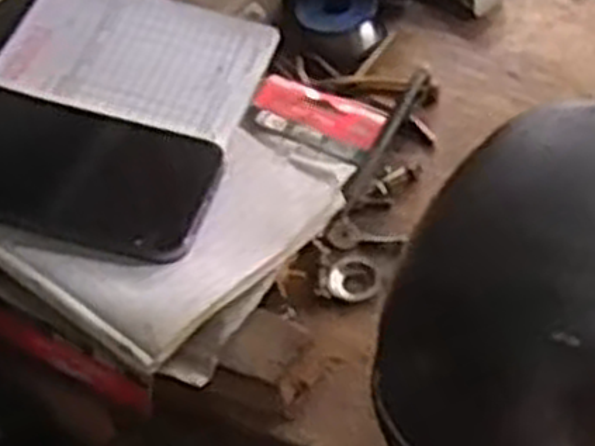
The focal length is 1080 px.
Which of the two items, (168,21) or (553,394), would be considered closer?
(553,394)

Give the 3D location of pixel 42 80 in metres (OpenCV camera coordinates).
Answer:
(-0.148, -0.083, 0.658)

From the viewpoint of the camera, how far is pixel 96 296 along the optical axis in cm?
57.4

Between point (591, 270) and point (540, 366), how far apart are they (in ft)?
0.134

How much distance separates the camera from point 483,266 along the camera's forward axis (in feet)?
1.320

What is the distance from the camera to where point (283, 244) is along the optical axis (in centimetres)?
59.2

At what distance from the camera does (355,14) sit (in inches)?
28.96

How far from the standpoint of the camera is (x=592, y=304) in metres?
0.381

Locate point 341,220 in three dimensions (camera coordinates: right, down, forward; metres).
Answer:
(0.026, -0.002, 0.645)

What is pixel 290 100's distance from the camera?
2.297ft

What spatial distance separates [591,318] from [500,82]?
34.9 centimetres

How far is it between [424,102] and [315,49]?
85 millimetres

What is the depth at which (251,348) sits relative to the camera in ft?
1.811

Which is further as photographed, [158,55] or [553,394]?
[158,55]

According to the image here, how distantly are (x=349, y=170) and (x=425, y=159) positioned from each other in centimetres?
4.8

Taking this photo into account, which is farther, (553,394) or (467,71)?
(467,71)

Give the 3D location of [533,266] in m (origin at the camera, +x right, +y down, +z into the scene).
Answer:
(0.087, 0.016, 0.391)

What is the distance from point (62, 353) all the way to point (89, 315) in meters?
0.051

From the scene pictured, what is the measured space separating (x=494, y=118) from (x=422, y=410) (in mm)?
311

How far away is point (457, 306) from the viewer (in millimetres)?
404

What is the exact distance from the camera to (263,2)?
2.399 feet
